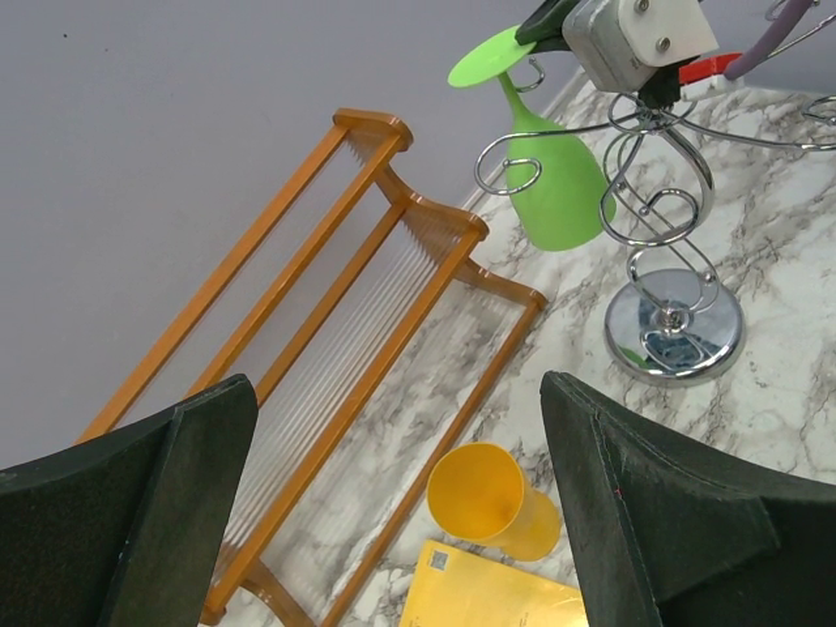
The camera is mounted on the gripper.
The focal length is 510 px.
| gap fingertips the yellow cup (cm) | 39 |
